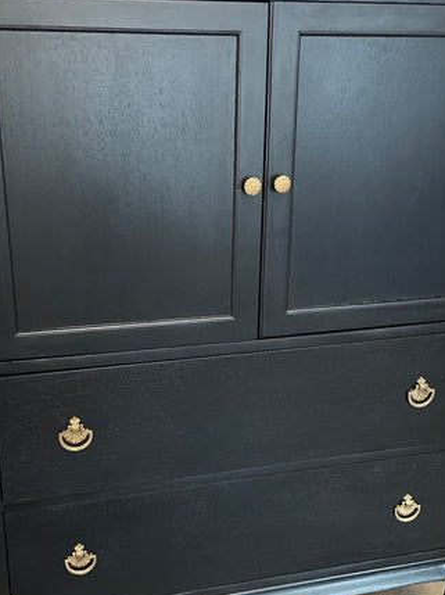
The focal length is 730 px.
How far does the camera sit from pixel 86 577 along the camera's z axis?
131 centimetres

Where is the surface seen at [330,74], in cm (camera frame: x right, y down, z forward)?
(17, -36, 119)

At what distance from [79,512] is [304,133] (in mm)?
756

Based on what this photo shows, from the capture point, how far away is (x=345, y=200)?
1.25 metres

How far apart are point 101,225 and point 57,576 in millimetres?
642

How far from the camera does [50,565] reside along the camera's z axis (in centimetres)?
128

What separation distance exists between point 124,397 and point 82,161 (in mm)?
397

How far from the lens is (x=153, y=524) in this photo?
4.33 feet

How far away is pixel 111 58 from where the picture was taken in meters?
1.08

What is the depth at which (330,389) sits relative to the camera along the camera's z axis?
4.44ft

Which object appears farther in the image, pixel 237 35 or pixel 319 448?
pixel 319 448

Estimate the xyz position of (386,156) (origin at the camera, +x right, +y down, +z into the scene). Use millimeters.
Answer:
(278, -239, 1255)

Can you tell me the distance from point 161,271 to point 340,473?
0.56 m

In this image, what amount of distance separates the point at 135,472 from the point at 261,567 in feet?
1.16

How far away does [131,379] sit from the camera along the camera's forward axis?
4.02ft

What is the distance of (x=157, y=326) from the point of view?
121 centimetres

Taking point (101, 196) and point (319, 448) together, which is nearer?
point (101, 196)

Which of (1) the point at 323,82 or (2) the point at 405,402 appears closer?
(1) the point at 323,82

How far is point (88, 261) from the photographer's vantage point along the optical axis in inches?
45.3

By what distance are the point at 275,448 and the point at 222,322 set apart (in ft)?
0.92

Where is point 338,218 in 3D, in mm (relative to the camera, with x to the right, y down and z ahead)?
(199, -135, 1259)
